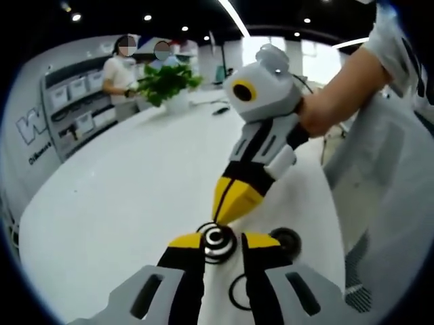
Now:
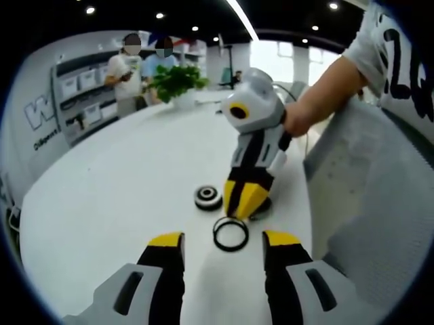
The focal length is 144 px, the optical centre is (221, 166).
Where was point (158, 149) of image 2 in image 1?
[148, 164]
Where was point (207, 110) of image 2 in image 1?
[203, 112]
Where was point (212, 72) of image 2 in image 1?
[205, 71]
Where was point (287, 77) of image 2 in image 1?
hidden
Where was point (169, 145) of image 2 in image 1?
[161, 158]
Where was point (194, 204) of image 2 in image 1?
hidden
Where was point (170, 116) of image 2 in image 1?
[163, 121]
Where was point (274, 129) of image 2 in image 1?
moved
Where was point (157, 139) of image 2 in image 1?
[148, 151]
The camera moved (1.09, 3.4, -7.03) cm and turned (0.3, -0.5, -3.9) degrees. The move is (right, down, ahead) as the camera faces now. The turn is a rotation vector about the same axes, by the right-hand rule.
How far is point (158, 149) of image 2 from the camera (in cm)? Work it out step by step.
Match in image 1: (148, 164)
Lens distortion: too large to triangulate
Depth by eye ≈ 38.9 cm
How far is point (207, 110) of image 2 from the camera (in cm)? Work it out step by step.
Match in image 1: (203, 112)
Lens distortion: small
Corrected for the turn = (203, 112) rotated by (-0.3, 0.5, 3.9) degrees = (208, 112)
Disparity in y = 112 − 110 = 2 px, too small to triangulate
Depth by eye ≈ 74.1 cm
